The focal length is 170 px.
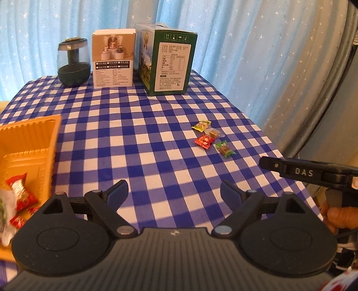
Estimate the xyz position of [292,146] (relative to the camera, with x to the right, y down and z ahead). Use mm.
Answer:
(951, 39, 1097)

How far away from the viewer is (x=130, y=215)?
234 millimetres

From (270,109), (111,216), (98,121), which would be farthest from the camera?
(270,109)

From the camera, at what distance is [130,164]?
30.5cm

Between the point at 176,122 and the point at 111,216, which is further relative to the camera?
the point at 176,122

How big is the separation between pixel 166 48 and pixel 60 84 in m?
0.42

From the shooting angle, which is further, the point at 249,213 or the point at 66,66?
the point at 66,66

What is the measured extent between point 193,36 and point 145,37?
143 mm

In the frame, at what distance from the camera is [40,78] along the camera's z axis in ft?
1.68

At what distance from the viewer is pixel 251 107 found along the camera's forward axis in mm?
932

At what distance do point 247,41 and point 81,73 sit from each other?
30.11 inches

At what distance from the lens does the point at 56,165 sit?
265 millimetres

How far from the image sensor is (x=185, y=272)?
1.55 inches

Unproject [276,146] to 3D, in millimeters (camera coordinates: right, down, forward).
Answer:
(819, 44, 1155)

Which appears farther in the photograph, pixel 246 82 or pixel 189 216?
pixel 246 82

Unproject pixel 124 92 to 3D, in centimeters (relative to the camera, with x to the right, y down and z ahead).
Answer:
(-15.8, -15.3, 49.1)

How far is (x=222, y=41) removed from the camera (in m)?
0.70

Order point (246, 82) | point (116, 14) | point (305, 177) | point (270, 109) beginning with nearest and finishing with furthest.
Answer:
point (305, 177), point (116, 14), point (246, 82), point (270, 109)

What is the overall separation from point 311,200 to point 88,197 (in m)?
0.45

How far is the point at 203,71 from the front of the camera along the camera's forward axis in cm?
82.2

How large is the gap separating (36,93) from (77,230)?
0.63 meters

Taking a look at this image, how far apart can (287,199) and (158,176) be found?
9.58 inches

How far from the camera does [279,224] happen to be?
55 millimetres
